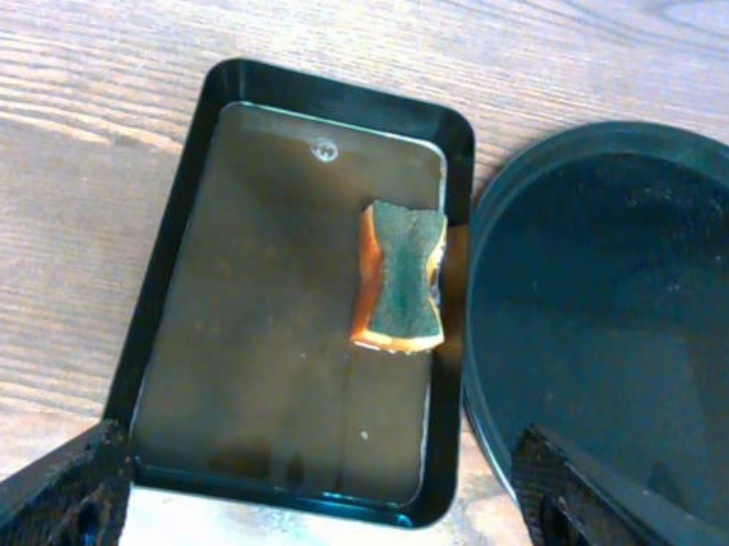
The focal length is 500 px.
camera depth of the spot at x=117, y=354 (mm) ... 282
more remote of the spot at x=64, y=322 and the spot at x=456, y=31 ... spot at x=456, y=31
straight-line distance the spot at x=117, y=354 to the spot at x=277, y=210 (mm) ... 137
